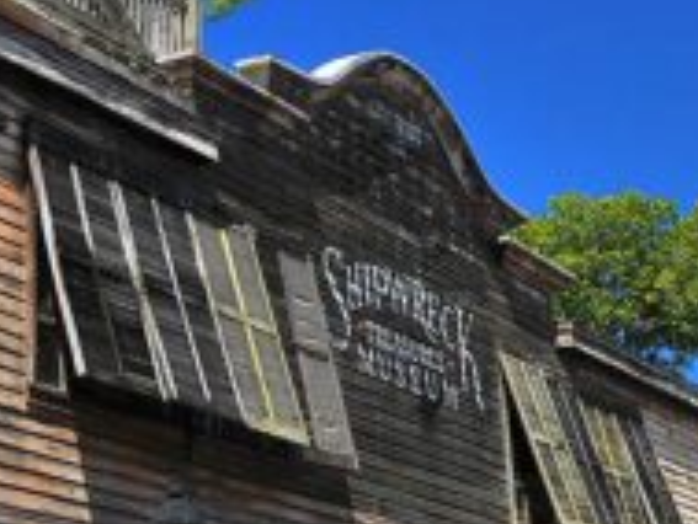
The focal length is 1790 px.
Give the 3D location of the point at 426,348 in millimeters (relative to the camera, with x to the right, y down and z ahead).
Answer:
(758, 879, 18313)

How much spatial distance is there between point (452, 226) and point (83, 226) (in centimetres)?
727

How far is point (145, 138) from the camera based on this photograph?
14.5 m

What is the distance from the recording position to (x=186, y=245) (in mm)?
14343

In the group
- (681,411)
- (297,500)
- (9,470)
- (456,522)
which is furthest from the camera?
(681,411)

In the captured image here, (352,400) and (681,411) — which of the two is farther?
(681,411)

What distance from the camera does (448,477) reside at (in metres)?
18.0

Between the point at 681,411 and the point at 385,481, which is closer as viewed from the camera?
the point at 385,481

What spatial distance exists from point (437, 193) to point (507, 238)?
1.60m

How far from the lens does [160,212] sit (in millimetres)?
14297

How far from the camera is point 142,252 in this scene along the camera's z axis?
13.7 meters

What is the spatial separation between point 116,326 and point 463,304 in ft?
23.3

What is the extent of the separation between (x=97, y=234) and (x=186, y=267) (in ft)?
3.76

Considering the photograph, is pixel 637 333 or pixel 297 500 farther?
pixel 637 333

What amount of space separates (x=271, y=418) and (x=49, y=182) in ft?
8.85

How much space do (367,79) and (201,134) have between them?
385 cm

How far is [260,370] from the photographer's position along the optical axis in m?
14.4

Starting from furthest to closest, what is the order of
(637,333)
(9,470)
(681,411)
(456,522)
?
(637,333)
(681,411)
(456,522)
(9,470)

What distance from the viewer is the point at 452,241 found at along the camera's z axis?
64.3 ft

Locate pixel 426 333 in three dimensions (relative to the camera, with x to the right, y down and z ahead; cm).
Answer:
(76, 73, 1842)

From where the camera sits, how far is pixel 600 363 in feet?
75.1

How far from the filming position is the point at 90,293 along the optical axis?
12.9 meters

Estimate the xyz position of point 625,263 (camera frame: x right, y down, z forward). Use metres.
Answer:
(5.51, 0.07, 37.54)
